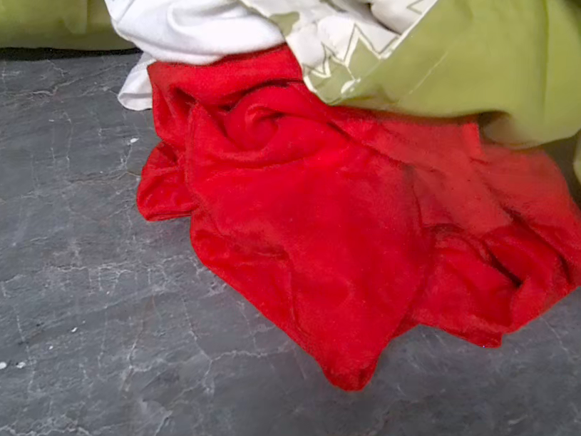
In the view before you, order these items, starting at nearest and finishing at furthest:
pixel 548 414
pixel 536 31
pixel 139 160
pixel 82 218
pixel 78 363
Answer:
pixel 536 31, pixel 548 414, pixel 78 363, pixel 82 218, pixel 139 160

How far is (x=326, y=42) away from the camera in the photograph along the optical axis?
0.170 metres

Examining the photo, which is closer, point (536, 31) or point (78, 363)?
point (536, 31)

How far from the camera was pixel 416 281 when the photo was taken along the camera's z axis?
17.9 cm

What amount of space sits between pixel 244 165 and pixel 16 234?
0.437 feet

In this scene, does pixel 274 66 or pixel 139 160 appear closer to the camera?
pixel 274 66

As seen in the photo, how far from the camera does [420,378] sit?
0.611 feet

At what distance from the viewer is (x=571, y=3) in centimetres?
15.7

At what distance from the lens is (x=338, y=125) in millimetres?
181

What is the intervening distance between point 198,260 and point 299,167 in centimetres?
7.4

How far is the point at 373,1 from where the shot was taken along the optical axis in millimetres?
172

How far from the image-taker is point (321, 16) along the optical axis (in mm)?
173

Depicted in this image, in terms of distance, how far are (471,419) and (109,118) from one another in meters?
0.253

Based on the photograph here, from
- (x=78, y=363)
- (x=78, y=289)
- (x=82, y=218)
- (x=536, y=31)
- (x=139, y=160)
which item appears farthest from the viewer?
(x=139, y=160)

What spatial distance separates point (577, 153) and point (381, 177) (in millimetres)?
75

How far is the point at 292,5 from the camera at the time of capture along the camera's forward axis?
0.174 meters

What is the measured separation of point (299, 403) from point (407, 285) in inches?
2.31

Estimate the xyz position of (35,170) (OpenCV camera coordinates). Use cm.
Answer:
(-14.0, -2.5, 27.6)

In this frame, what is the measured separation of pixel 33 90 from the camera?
1.064ft

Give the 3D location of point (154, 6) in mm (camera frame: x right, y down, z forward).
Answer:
(-54, -80, 197)

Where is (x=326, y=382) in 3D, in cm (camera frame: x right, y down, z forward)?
(1.4, 6.0, 18.8)

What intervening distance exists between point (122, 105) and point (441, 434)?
252 millimetres

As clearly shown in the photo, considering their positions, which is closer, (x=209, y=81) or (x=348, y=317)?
(x=348, y=317)
